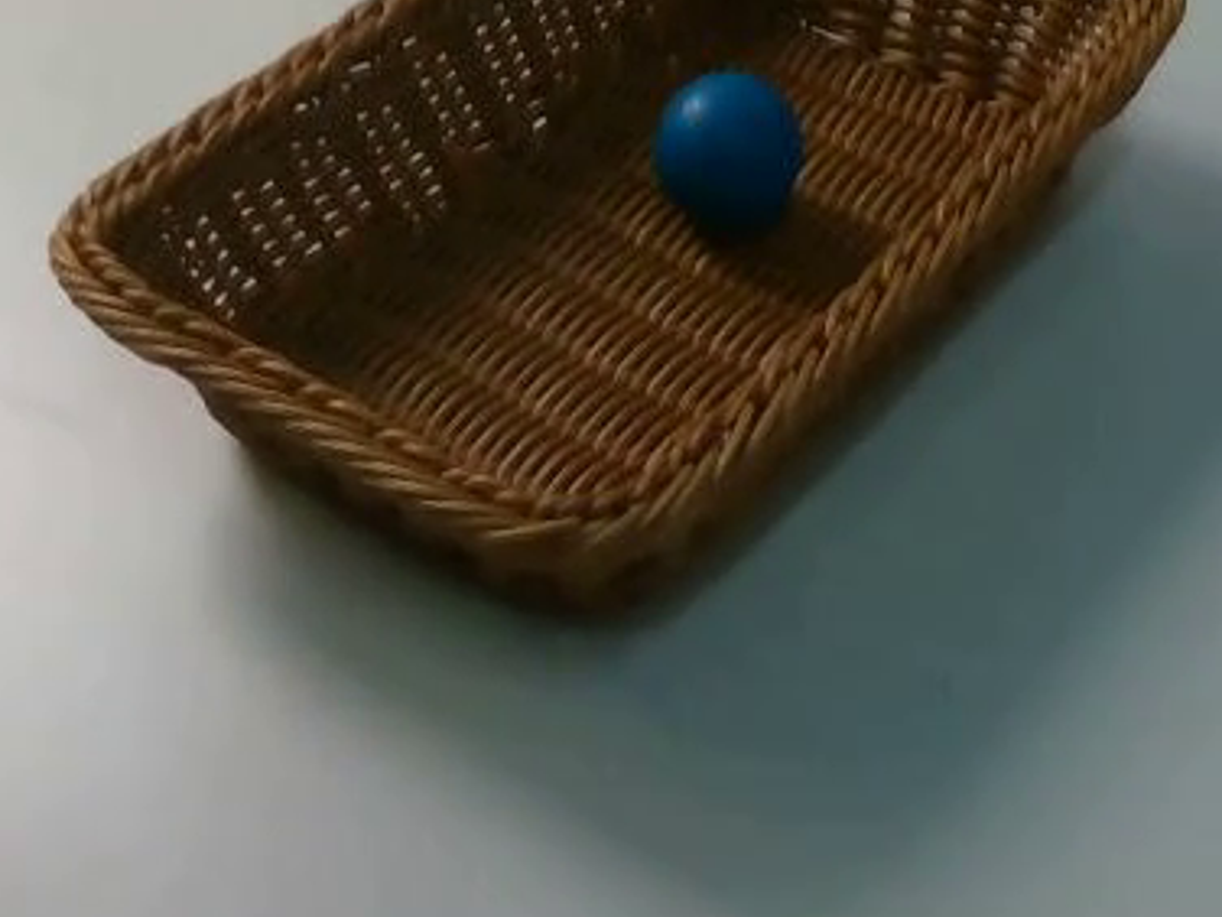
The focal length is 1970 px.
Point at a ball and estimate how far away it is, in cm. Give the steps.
Location: (729, 144)
Endpoints: (728, 73), (728, 239)
Size in the image = 239 - 73 = 166 px
True size ≈ 4.7 cm
Distance from the camera = focal length × true size / size in the image = 1970 × 4.7 / 166 = 55.8 cm
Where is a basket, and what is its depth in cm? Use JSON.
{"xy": [411, 258], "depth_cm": 58.2}
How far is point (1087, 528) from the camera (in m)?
0.53
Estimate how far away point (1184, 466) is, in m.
0.54
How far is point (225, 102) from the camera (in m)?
0.54
